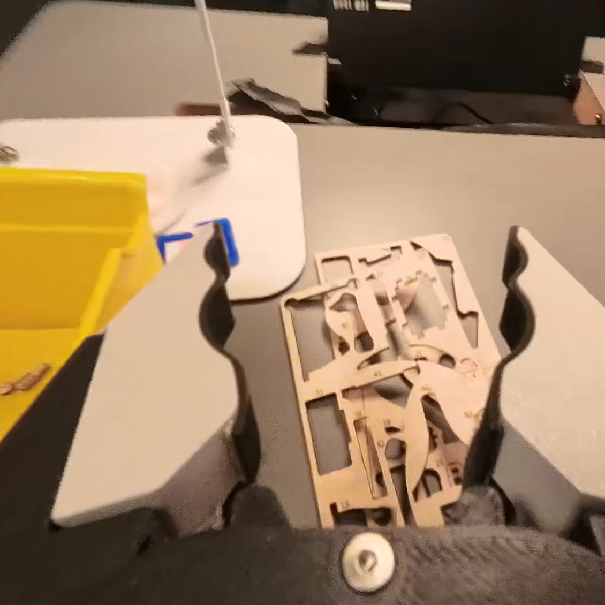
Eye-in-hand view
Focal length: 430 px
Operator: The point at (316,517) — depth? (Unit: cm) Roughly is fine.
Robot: Around 20 cm.
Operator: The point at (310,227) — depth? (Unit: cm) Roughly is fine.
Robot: Around 29 cm.
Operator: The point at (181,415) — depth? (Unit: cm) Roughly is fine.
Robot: Around 8 cm.
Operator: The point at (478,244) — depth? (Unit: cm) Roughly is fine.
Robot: Around 27 cm.
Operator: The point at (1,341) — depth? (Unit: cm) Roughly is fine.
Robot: Around 25 cm.
